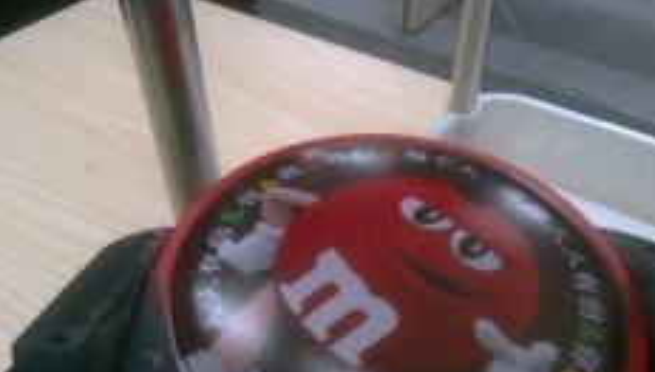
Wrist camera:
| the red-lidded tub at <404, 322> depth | 7.6 cm |
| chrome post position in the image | <160, 41> |
